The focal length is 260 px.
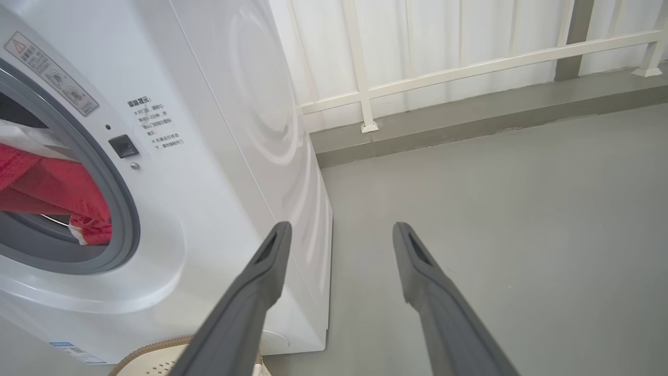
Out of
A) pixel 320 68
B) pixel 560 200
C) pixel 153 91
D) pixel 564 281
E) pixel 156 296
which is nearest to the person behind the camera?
pixel 153 91

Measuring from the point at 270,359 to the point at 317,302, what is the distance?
0.15 meters

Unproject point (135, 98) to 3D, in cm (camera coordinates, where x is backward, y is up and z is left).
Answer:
(-20.6, 7.2, 16.2)

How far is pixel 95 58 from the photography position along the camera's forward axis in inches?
7.43

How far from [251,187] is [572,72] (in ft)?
4.37

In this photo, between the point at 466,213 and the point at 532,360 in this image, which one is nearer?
the point at 532,360

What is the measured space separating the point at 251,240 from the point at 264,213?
3.8 cm

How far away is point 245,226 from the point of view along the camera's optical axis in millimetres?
280

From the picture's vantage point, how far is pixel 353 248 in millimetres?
660

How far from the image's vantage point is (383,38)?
925mm

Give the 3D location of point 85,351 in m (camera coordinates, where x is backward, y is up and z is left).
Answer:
(-0.495, -0.338, 0.505)

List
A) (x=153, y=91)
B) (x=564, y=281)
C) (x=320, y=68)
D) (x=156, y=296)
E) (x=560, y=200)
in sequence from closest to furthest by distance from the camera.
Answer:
(x=153, y=91)
(x=156, y=296)
(x=564, y=281)
(x=560, y=200)
(x=320, y=68)

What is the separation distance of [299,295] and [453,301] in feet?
1.15

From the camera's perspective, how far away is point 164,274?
0.36 m

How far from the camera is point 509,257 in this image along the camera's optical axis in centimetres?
52.7

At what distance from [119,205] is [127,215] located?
0.051 feet

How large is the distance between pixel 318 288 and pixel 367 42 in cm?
86.4

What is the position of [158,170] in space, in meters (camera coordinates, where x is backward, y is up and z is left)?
(-0.244, 0.015, 0.168)

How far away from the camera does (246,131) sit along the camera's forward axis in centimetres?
30.2

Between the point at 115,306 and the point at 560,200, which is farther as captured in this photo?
the point at 560,200

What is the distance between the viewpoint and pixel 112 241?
1.067 ft

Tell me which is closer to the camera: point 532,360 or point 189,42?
point 189,42

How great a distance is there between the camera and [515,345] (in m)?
0.40
